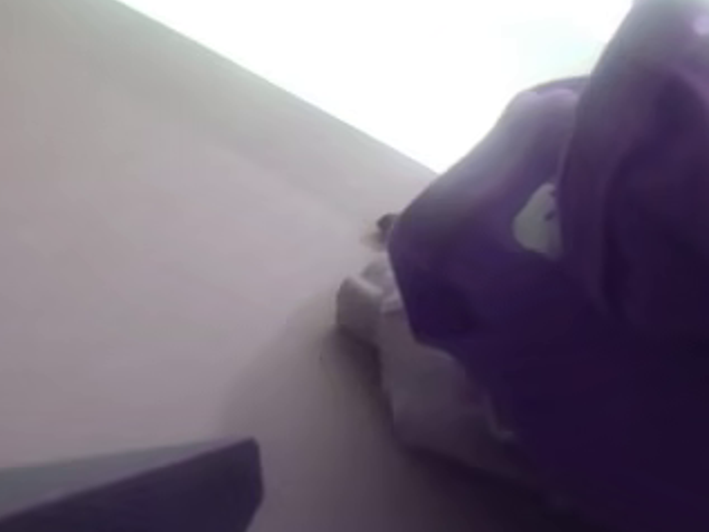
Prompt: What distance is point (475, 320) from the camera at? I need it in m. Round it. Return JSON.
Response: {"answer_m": 0.24}

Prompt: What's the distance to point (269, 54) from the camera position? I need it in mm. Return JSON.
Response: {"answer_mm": 692}

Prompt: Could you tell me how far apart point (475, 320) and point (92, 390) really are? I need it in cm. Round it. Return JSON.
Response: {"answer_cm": 13}

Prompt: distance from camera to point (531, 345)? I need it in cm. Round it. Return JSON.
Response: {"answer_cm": 23}

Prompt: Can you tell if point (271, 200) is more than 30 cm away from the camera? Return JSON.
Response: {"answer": true}

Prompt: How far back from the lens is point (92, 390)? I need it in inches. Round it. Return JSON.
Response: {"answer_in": 10}

